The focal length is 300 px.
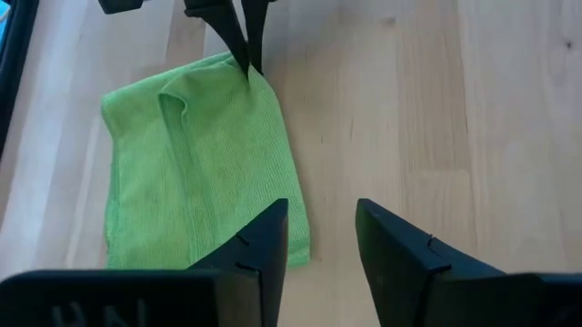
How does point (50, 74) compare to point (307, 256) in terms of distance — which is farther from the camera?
point (50, 74)

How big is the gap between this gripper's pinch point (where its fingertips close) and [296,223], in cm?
12.5

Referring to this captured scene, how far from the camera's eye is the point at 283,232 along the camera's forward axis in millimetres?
93

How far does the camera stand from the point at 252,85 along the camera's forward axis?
0.886 feet

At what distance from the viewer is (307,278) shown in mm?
225

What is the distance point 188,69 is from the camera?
0.29 meters

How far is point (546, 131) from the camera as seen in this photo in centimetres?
19.7

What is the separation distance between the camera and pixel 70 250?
304mm

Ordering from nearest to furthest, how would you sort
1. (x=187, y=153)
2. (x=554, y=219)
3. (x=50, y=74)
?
(x=554, y=219) < (x=187, y=153) < (x=50, y=74)

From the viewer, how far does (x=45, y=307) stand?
0.117 feet

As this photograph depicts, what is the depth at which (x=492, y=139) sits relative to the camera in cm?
20.6

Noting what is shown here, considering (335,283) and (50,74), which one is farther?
(50,74)

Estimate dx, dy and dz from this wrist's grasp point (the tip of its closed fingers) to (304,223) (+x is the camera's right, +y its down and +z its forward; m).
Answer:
(-0.002, 0.026, 0.120)

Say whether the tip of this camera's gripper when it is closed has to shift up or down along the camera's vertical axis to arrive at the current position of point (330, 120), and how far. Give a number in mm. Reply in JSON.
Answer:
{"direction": "up", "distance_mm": 57}

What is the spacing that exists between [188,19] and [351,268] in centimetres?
30.4

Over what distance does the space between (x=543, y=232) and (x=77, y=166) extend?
427 millimetres

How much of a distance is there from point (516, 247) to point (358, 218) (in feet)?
0.50

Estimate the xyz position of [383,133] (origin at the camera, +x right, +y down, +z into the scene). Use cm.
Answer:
(7.0, -2.6, 23.1)

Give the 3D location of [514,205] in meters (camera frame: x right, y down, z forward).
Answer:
(0.147, 0.026, 0.194)

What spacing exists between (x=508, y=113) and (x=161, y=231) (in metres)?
0.30

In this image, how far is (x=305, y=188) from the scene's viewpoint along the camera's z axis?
0.24 meters

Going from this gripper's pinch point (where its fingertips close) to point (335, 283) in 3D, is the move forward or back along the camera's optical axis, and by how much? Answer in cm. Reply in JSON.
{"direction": "forward", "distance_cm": 10.9}

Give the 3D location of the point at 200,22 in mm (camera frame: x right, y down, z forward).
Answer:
(-100, -155, 315)

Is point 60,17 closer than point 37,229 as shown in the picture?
No

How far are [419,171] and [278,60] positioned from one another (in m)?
0.16

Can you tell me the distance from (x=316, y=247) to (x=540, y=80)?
20.0 cm

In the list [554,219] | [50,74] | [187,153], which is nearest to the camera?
[554,219]
